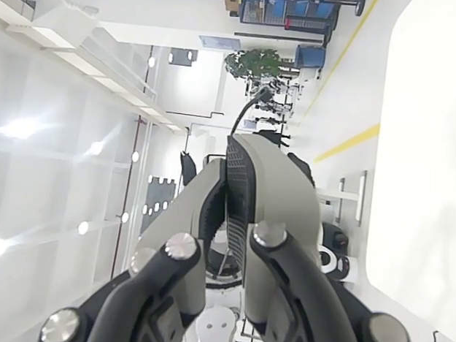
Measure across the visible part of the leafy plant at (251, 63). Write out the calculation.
Physical span ~ 104.2 cm
Edge pixels: (225, 63), (282, 63)
Span in pixels = 282 - 225 = 57 px
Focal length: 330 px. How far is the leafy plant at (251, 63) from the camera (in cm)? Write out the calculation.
Depth = focal length * physical span / span in pixels = 330 * 104.2 / 57 = 603.3 cm
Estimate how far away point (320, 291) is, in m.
0.075
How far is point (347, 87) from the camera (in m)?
3.759
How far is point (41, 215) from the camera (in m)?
6.116
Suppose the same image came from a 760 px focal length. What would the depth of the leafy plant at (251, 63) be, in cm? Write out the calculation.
Depth = focal length * physical span / span in pixels = 760 * 104.2 / 57 = 1389.3 cm
